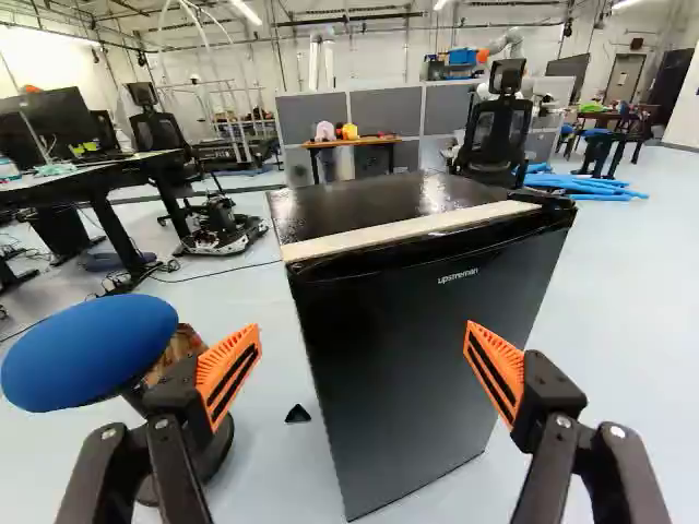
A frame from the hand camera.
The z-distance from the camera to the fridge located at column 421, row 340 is 42 cm.
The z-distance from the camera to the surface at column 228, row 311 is 152 cm.
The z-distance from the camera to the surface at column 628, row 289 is 149 cm.
